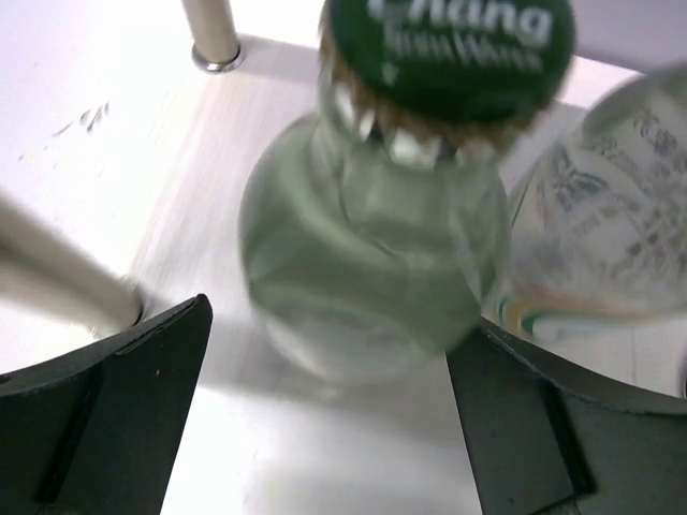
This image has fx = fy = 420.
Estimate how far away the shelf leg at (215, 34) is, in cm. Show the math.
True size ≈ 2.2 cm
Opposite edges: (194, 38), (234, 31)
Apparent size = √((234 - 194)² + (38 - 31)²) = 41 px
Depth = focal length × true size / apparent size = 420 × 2.2 / 41 = 22.5 cm
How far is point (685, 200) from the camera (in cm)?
9.4
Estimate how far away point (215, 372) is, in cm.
18.6
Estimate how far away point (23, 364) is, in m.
0.240
